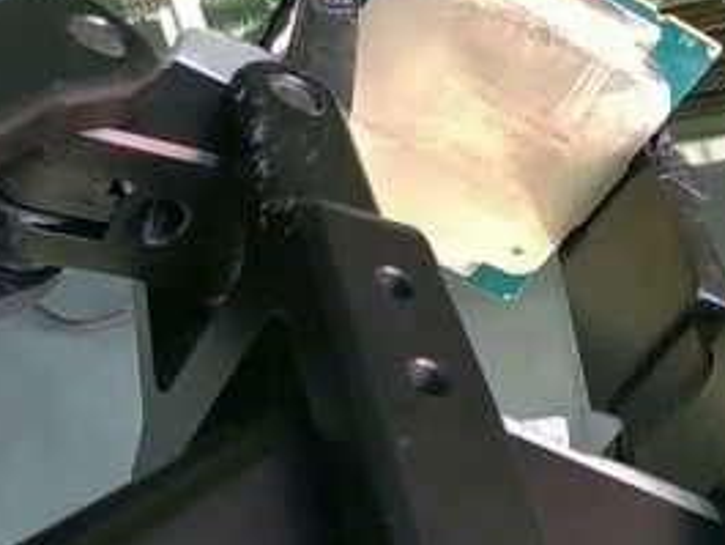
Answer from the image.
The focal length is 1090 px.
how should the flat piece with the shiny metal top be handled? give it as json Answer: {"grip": "gently by the edges", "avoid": "touching the underside or bending it"}
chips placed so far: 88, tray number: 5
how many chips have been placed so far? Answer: 88 chips
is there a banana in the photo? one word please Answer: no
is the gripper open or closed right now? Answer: it looks closed around the flat metal-topped piece.
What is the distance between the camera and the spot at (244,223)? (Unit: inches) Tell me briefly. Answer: 4.0 in from the camera.
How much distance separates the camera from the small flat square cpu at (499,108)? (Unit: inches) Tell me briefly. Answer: Close to 5.5 in.
